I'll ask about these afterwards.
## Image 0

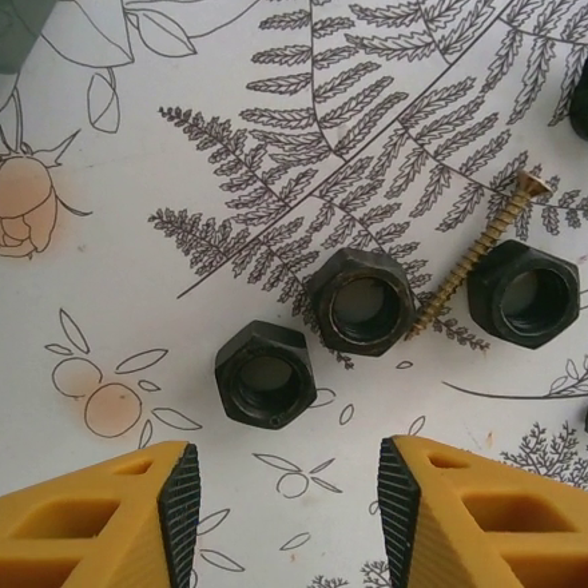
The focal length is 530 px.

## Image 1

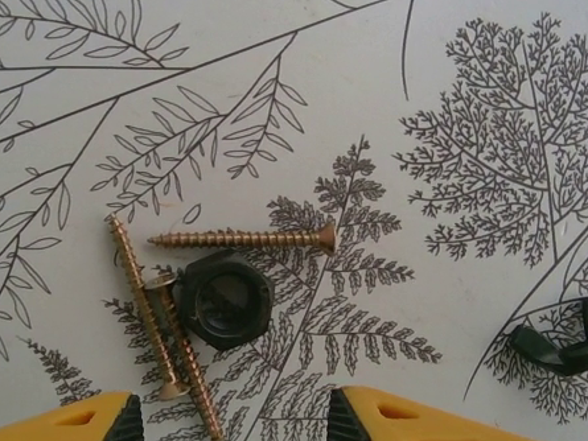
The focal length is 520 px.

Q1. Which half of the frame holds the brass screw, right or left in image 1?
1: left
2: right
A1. 1

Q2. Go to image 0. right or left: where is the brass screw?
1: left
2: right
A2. 2

